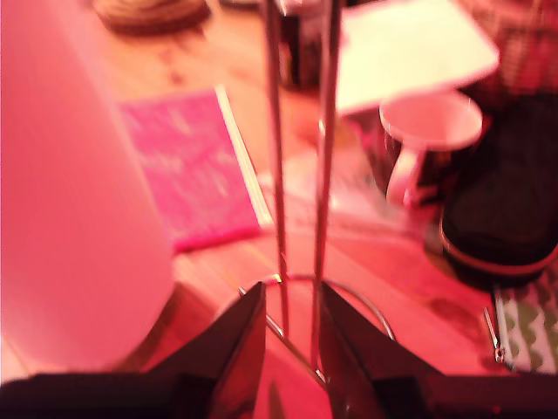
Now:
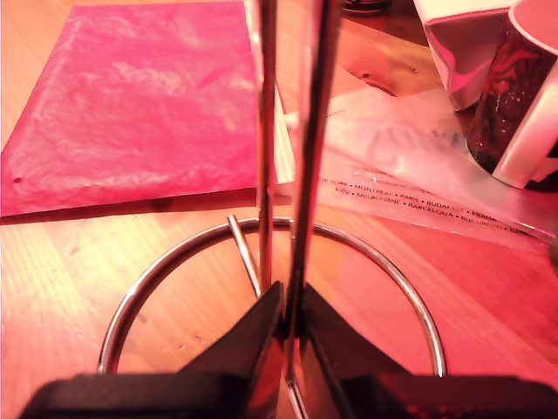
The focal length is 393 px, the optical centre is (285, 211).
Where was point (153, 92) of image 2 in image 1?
[166, 173]
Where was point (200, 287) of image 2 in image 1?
[223, 295]
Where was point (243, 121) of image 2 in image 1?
[231, 186]
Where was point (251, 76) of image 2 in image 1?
[230, 151]
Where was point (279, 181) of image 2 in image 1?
[259, 224]
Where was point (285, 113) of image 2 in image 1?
[257, 174]
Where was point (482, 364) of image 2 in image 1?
[384, 312]
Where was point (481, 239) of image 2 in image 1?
[384, 242]
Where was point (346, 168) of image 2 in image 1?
[301, 207]
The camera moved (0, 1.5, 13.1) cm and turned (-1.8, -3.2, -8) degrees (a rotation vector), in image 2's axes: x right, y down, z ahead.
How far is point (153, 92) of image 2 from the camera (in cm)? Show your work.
Same point in image 1: (166, 173)
Lens distortion: small
Without the rotation = (166, 173) rotated by (1.8, 3.2, 8) degrees = (196, 147)
Disparity in y = 147 - 92 = 55 px
Pixels from centre = 147 - 211 = -64 px
Depth = (focal length * move down - pixels from centre * move ahead) / disparity = (393 * 1.5 - (-64) * 13.1) / 55 = (589.5 - (-838.4)) / 55 = 1427.9 / 55 = 26.0 cm
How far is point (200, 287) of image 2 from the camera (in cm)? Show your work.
Same point in image 1: (223, 295)
Lens distortion: small
Without the rotation = (223, 295) rotated by (1.8, 3.2, 8) degrees = (236, 274)
Disparity in x = 236 - 200 = 36 px
Pixels from centre = 236 - 285 = -49 px
Depth = (focal length * move right - pixels from centre * move ahead) / disparity = (393 * 0 - (-49) * 13.1) / 36 = (0 - (-641.9)) / 36 = 641.9 / 36 = 17.8 cm
